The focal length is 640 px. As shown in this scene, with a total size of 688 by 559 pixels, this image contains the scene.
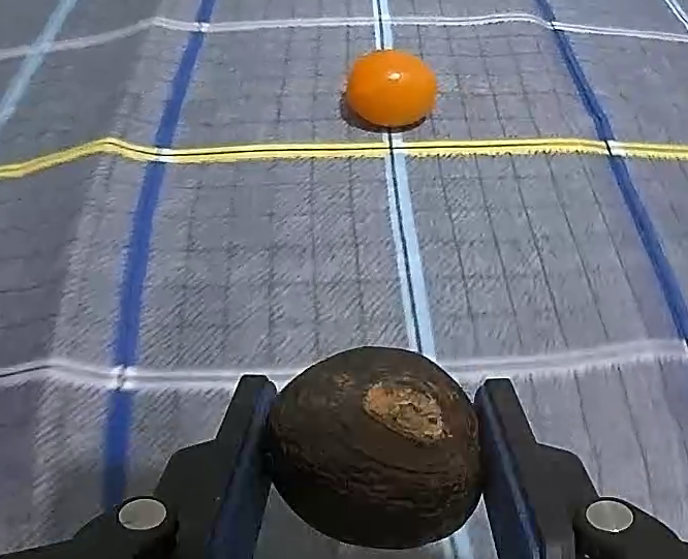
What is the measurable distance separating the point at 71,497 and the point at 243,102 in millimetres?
196

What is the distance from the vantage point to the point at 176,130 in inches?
11.13

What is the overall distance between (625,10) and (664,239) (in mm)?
198

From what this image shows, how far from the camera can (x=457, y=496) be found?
9.7 cm

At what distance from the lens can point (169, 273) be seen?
0.235m

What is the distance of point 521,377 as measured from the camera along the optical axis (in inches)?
8.20

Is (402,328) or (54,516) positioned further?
(402,328)

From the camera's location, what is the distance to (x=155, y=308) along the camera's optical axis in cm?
22.6

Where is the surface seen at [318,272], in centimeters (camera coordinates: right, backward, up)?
(-0.9, -23.6, 0.3)

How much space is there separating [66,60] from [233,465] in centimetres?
31.2

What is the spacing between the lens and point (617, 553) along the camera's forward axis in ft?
0.216

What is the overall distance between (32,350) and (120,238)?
0.058 metres

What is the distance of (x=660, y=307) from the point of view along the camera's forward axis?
222 millimetres

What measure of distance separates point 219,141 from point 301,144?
37 mm

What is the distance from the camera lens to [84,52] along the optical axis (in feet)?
1.070

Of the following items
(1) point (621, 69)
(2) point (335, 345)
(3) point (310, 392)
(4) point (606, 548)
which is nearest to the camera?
(4) point (606, 548)

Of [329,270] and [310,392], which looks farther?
[329,270]

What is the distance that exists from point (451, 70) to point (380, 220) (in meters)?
0.109

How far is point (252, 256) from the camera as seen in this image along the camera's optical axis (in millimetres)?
240

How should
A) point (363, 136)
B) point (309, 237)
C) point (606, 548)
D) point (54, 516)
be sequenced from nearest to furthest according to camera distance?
point (606, 548) → point (54, 516) → point (309, 237) → point (363, 136)

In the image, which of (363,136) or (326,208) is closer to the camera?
(326,208)

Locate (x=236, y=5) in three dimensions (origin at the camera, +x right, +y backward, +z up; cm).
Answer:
(-6.6, -35.0, 16.3)

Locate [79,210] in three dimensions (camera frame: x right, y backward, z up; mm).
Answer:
(-111, -248, 27)
